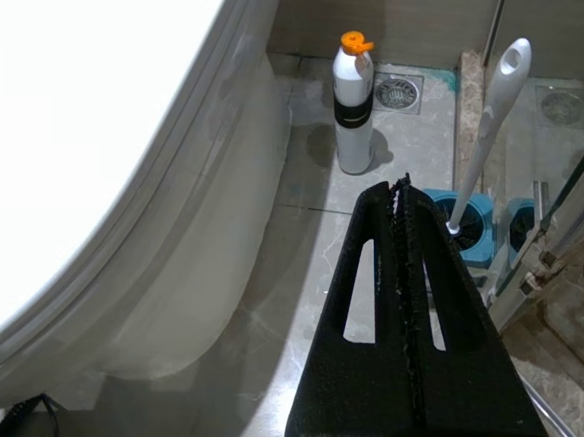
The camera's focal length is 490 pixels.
Would a 9.4 cm slot accommodate the cleaner bottle seen at (351, 64) widthwise?
Yes

please estimate depth for the cleaner bottle seen at (351, 64)
64.9 cm

Estimate the distance between the camera and the toilet bowl seen at (74, 123).
34.6 cm

